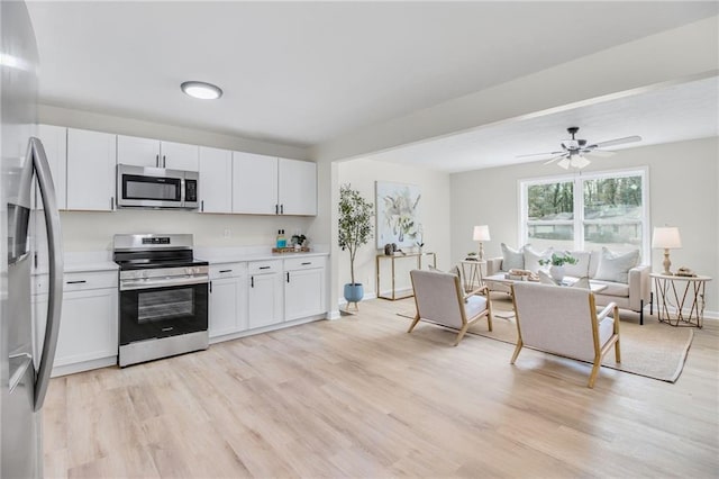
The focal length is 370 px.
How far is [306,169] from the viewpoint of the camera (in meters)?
4.94

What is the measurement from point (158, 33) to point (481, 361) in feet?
11.7

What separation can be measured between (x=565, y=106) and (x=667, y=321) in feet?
12.5

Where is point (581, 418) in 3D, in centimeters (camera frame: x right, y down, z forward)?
(146, 118, 241)

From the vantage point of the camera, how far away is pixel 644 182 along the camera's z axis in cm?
540

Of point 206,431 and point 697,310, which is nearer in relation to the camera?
point 206,431

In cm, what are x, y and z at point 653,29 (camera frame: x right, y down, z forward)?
(177, -126, 221)

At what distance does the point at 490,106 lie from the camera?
3.07 meters

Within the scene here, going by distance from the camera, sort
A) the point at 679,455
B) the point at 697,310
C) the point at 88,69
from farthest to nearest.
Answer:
the point at 697,310, the point at 88,69, the point at 679,455

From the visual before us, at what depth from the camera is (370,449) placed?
2.11 meters

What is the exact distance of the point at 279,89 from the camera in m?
3.08

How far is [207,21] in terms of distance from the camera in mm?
2094

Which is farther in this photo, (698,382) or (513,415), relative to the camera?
(698,382)

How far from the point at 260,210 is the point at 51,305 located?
358 centimetres

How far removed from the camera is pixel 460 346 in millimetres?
3840

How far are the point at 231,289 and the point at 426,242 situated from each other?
4354mm

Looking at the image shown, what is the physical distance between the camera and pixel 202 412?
2514 millimetres

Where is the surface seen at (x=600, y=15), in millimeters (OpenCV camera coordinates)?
(1358, -1263, 2064)

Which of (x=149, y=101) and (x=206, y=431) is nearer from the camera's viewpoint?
(x=206, y=431)

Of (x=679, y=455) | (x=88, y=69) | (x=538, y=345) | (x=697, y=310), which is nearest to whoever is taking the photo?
(x=679, y=455)

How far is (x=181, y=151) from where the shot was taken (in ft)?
12.8

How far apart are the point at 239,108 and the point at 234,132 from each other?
0.90 m

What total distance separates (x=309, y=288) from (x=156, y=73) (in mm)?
2870
